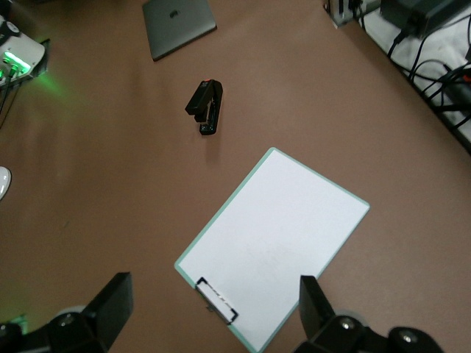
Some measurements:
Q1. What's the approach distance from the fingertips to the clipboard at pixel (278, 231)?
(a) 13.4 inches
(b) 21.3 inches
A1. a

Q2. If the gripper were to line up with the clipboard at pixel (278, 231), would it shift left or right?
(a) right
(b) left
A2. a

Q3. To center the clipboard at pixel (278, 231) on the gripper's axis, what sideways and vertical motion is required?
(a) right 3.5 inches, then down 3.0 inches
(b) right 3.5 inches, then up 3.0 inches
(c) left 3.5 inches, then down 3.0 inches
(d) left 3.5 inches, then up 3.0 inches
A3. a

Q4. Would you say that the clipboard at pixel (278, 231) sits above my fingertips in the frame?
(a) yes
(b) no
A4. a

